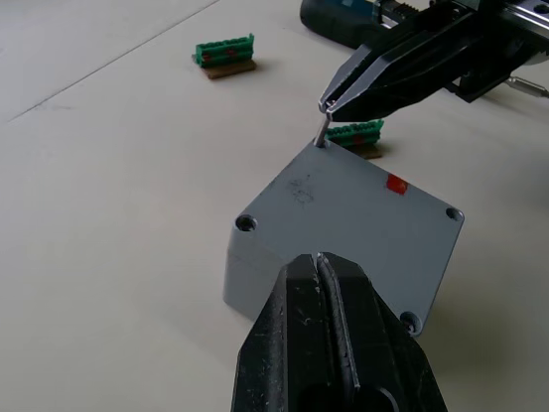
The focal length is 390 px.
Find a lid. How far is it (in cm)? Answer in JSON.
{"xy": [356, 223], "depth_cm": 15.2}
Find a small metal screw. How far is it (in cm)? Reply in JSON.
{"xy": [322, 132], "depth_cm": 17.2}
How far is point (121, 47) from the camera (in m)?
0.280
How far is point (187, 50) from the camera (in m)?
0.295
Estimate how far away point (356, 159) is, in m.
0.171
